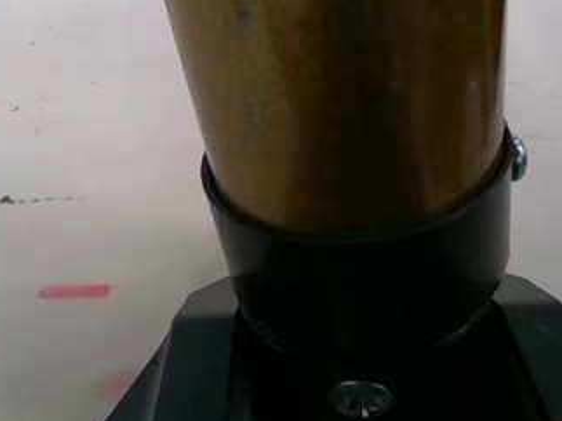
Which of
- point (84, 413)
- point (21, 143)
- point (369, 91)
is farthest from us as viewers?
point (21, 143)

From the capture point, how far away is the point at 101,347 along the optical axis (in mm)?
102

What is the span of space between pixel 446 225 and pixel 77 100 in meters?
0.10

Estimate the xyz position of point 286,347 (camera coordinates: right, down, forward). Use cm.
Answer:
(0.0, 1.4, 6.9)

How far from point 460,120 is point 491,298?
23 mm

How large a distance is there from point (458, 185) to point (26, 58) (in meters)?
0.12

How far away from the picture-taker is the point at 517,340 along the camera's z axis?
0.07 meters

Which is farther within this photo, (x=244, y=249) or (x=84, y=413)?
(x=84, y=413)

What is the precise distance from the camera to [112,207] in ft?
0.40

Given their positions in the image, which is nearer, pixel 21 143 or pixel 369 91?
pixel 369 91

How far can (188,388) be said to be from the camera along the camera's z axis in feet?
0.21

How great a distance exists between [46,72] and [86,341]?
0.07 meters

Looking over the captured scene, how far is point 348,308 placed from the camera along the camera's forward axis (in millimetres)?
63

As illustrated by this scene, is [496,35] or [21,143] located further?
[21,143]

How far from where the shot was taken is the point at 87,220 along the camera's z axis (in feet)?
0.39

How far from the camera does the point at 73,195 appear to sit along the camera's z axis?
0.404 feet

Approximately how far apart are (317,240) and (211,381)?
0.02 metres

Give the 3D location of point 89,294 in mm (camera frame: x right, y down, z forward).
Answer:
(-30, 13, 108)

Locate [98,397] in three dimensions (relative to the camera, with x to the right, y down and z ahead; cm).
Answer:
(-2.6, 2.6, 9.7)

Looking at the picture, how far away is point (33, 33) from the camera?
0.528 feet

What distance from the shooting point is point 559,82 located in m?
0.15

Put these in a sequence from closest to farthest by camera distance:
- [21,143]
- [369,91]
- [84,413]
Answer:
[369,91], [84,413], [21,143]
